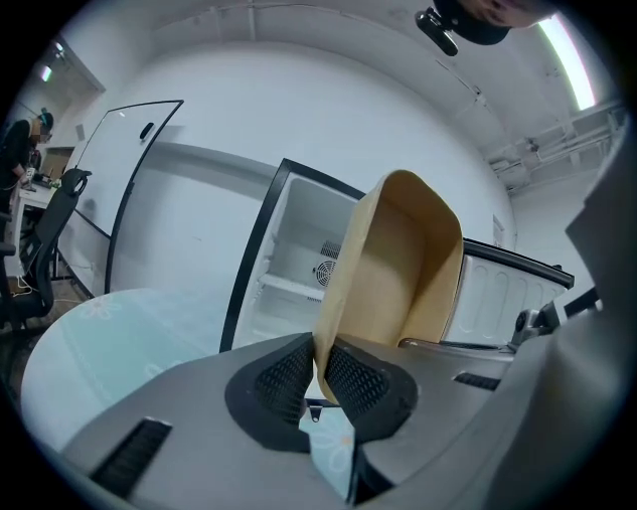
In terms of distance to the camera, which is greater: the surface at (294,296) or the surface at (209,284)? Answer in a sentence.
It would be the surface at (209,284).
In terms of distance to the camera, which is greater: the surface at (225,262) or the surface at (401,219)? Answer in a sentence.
It would be the surface at (225,262).
In terms of distance to the camera, which is greater: the surface at (392,333) or the surface at (277,330)? Answer in a sentence.
It would be the surface at (277,330).
Estimate the real-world distance between the surface at (225,262) and the surface at (209,284). Round it. Answer in a sentence.
The distance is about 15 cm.
What's the distance from my viewpoint to the surface at (243,202)? Round it. Answer in a sentence.
It's 77 cm away.
